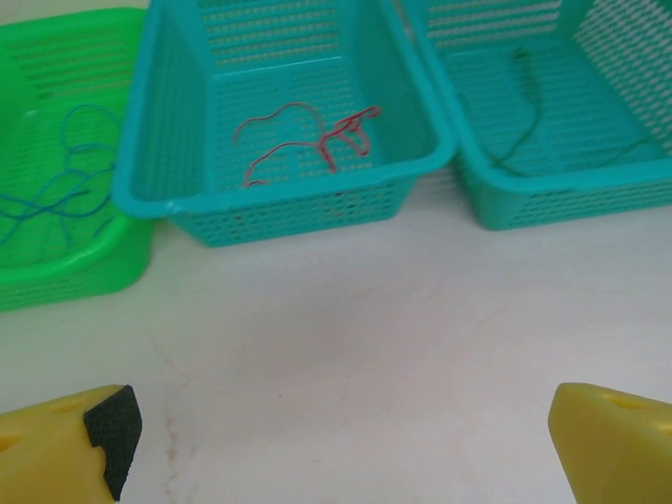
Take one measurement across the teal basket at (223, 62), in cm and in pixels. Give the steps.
True size ≈ 26.3 cm
Edges: (126, 122), (446, 122)
Size in pixels = 446 - 126 = 320 px
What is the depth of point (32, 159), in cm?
48.9
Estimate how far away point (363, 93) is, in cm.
49.6
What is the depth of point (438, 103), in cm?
33.5
